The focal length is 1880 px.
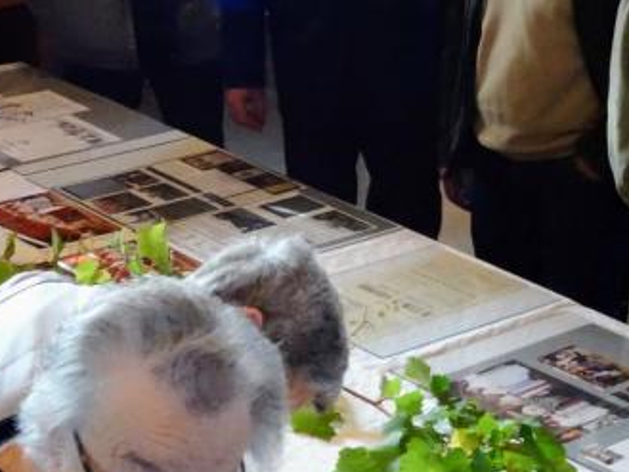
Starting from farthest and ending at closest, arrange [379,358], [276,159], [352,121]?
[276,159] > [352,121] > [379,358]

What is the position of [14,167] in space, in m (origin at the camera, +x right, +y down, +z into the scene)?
(-0.61, -0.14, 3.79)

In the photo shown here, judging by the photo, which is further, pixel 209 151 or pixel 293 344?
pixel 209 151

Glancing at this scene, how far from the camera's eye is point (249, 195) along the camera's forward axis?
12.0 feet

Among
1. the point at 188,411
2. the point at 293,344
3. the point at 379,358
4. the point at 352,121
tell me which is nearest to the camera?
the point at 188,411

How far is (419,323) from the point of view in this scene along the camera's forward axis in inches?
123

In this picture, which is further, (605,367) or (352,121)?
(352,121)

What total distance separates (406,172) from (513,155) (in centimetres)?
72

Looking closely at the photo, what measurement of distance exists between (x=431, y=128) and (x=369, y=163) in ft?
0.59

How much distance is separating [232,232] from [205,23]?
145 centimetres

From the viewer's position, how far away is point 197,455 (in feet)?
5.56

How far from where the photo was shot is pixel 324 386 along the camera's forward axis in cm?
228

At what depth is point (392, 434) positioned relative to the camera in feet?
8.79

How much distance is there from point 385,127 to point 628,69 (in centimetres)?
129

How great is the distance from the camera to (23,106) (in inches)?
165

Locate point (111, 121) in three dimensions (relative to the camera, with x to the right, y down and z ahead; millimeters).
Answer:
(-445, -251, 4100)

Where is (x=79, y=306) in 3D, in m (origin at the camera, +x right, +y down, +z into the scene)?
(-0.27, 0.08, 2.12)

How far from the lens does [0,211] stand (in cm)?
353

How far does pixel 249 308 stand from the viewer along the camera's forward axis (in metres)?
2.24

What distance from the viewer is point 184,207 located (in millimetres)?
3582

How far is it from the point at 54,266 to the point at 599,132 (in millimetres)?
1282

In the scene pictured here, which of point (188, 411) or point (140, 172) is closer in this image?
point (188, 411)

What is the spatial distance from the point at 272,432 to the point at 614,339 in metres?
1.36
